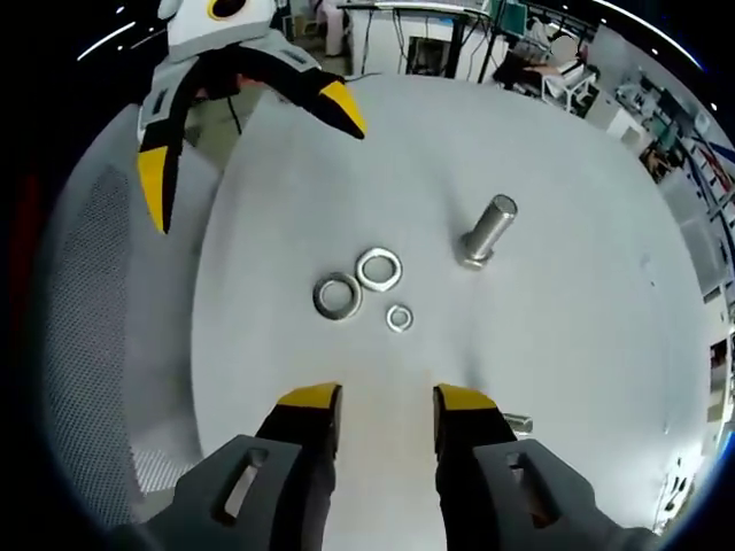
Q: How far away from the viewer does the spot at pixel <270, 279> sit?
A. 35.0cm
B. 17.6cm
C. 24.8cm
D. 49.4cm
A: B. 17.6cm
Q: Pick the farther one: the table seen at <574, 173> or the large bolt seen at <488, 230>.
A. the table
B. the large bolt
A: A. the table
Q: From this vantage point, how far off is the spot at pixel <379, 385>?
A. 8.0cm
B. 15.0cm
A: B. 15.0cm
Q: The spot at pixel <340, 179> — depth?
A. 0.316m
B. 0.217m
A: B. 0.217m
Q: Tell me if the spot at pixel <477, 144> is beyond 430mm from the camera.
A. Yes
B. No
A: B. No
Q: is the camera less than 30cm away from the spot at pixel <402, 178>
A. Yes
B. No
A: A. Yes
